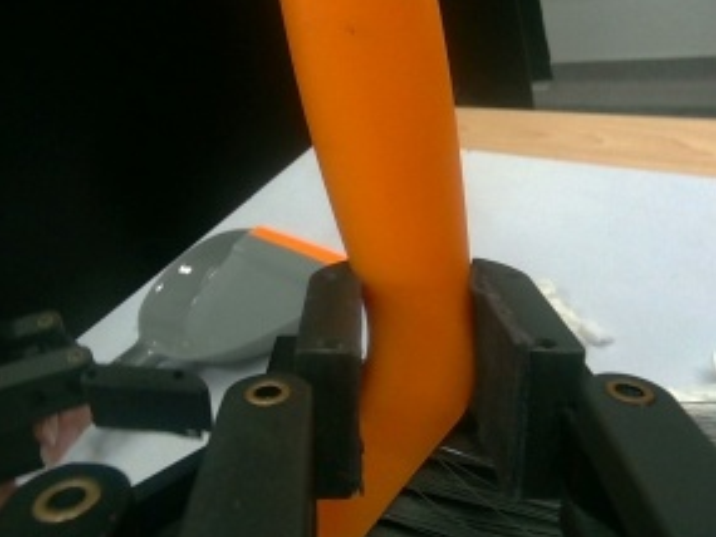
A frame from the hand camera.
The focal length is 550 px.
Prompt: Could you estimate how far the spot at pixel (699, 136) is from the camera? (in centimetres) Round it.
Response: around 41cm

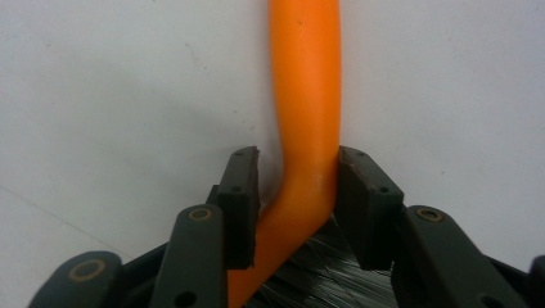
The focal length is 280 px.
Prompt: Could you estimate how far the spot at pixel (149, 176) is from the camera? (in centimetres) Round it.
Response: around 11cm

